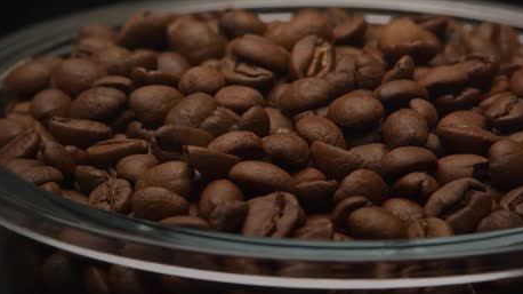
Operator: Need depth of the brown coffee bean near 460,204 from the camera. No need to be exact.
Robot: 21 cm
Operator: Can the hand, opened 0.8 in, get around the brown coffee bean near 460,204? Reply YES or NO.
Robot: YES
